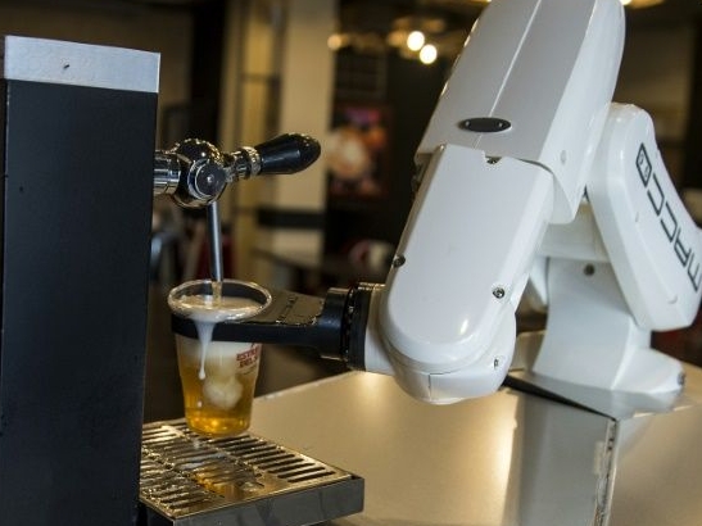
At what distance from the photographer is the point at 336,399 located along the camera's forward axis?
1.29 m

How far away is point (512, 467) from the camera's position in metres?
1.04

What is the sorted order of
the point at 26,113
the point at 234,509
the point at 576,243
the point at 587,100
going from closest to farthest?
the point at 26,113 < the point at 234,509 < the point at 587,100 < the point at 576,243

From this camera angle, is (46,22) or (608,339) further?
(46,22)

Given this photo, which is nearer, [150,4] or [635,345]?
[635,345]

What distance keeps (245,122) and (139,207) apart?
21.2 ft

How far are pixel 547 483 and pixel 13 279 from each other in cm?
57

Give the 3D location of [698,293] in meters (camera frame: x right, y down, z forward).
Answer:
(0.46, 0.04, 1.28)

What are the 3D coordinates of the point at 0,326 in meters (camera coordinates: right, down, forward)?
(-0.24, 0.04, 0.67)

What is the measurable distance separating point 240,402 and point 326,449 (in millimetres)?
234

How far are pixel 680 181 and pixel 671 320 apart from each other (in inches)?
264

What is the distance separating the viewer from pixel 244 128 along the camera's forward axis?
23.3 feet

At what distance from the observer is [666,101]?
27.0 feet

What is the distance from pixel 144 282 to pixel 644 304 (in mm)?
700

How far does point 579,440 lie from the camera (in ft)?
3.55

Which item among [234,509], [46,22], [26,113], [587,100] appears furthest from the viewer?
[46,22]

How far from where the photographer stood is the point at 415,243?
0.80 m

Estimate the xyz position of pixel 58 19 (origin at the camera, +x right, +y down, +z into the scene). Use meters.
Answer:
(-2.25, -1.87, 7.66)

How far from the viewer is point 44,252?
0.69m

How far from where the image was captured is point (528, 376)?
50.6 inches

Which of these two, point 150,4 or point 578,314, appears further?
point 150,4

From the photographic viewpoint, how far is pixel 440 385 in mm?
783

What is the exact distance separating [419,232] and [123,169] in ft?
0.79
